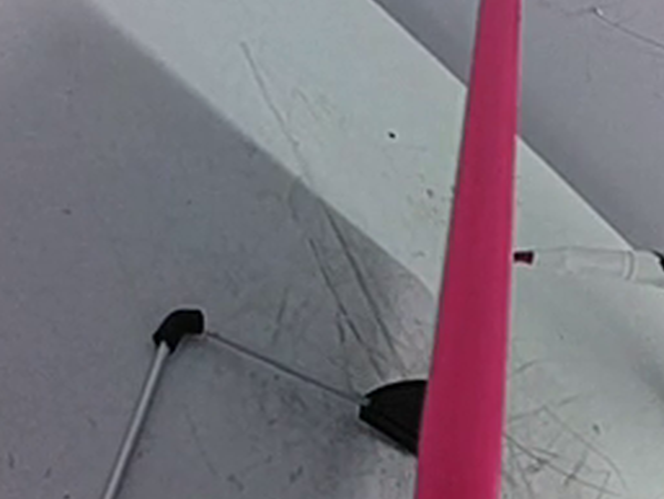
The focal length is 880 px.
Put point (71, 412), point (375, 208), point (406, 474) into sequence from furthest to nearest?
point (375, 208), point (406, 474), point (71, 412)

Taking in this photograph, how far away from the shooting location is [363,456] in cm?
40.0

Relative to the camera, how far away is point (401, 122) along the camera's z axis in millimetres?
591

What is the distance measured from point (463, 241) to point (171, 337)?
301 mm

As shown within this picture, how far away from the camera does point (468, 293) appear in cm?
8.4

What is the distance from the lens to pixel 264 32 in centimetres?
55.9

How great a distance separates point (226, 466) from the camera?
0.353 meters

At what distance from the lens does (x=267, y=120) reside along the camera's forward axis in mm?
504

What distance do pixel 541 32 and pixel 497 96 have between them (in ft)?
1.969

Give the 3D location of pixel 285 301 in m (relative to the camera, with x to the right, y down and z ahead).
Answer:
(-0.023, 0.025, 0.429)

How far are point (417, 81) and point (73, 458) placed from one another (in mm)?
416

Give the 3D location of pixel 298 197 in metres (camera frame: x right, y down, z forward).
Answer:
(-0.018, -0.028, 0.481)

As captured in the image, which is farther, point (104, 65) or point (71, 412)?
point (104, 65)

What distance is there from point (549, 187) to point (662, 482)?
255 mm

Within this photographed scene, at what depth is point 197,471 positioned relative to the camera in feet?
1.128

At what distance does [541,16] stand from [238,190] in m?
0.335

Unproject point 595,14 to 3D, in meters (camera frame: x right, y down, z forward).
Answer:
(0.204, -0.184, 0.648)

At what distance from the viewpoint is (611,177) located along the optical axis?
70.3cm

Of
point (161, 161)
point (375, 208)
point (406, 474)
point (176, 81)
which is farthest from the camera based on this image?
point (375, 208)

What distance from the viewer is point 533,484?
454 millimetres

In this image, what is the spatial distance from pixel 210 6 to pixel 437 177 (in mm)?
186

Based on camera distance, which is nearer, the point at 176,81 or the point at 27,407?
the point at 27,407

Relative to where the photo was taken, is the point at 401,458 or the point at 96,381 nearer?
the point at 96,381
